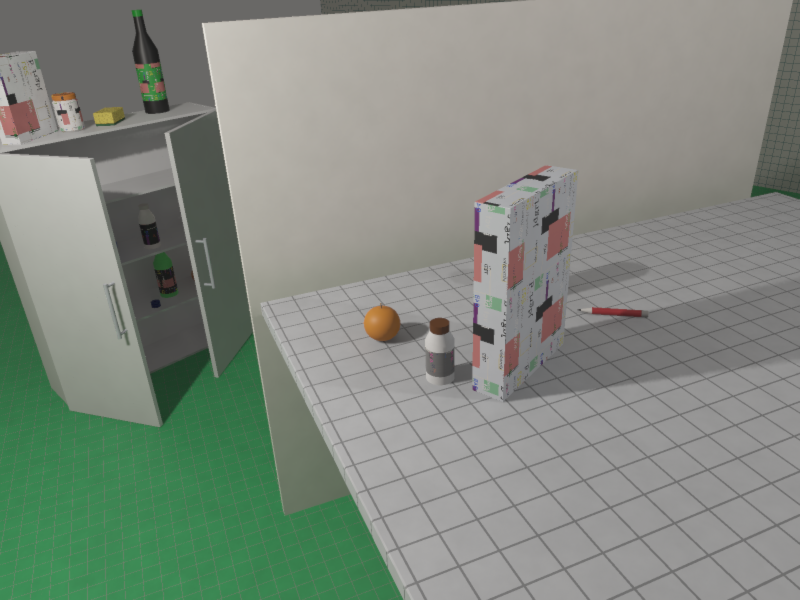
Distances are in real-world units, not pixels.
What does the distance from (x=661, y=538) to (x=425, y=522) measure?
0.866ft

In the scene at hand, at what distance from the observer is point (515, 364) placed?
3.149ft

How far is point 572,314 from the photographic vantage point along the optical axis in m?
1.185

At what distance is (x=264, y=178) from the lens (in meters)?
1.261

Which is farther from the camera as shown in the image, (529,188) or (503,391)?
(503,391)

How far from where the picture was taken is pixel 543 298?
0.978m

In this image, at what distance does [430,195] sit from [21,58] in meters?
1.209

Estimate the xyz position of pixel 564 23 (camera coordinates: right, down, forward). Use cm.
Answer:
(34.7, -58.4, 137.4)

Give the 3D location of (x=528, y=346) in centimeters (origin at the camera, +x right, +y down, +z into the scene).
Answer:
(19.3, 7.0, 98.0)

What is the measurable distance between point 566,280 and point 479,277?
20.6 cm

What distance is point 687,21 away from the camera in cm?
149.4

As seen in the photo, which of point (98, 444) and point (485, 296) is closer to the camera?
point (485, 296)

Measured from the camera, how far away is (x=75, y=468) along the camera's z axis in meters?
1.824

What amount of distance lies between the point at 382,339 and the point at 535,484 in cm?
39.5

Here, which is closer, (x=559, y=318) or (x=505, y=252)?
(x=505, y=252)

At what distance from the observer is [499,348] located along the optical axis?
0.922 metres

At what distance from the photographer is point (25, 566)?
1.527 meters
